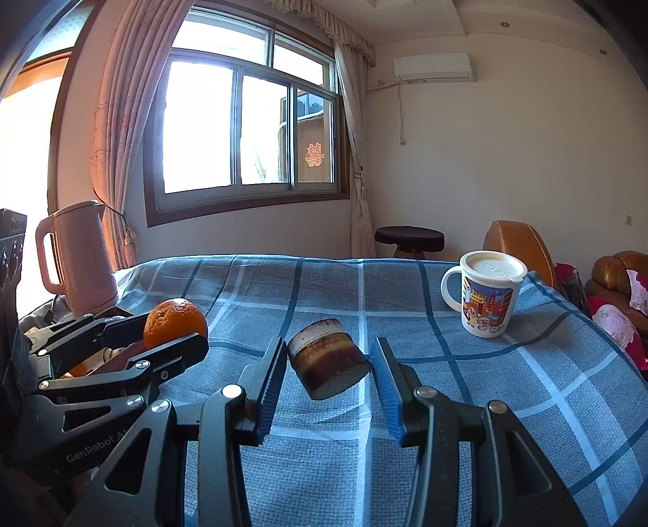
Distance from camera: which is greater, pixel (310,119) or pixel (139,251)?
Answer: Pixel (310,119)
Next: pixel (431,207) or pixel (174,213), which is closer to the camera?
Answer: Pixel (174,213)
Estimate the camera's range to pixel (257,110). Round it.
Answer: 1.4 metres
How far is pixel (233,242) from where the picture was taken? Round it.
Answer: 1.4 metres
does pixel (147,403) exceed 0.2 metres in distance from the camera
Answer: No
